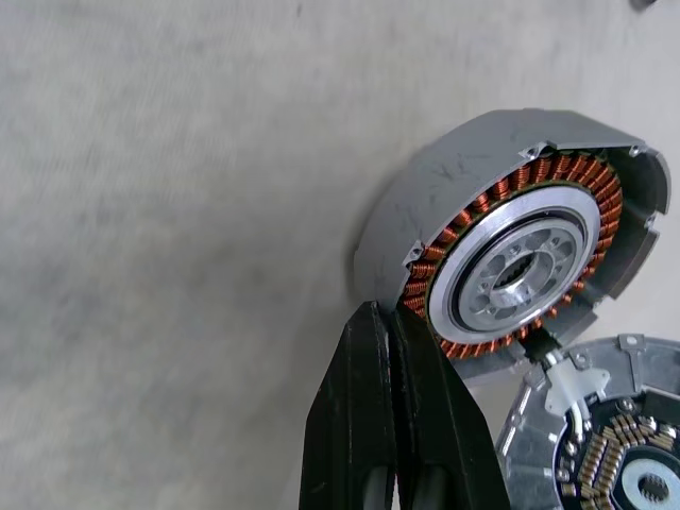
Comparing how far the surface at (454,236) and the surface at (602,241) are from the camera, the farther is the surface at (602,241).
Of the two, the surface at (434,392) and the motor housing seen at (517,245), the farther is the motor housing seen at (517,245).
As far as I can tell, the surface at (180,342) is 4 inches from the camera.
Seen from the camera, the surface at (219,379) lies at a depth of 4 inches.
The depth of the surface at (18,471) is 4 inches.
In the real scene, the surface at (602,241) and the surface at (219,379) are separated by 5 inches, point to point.
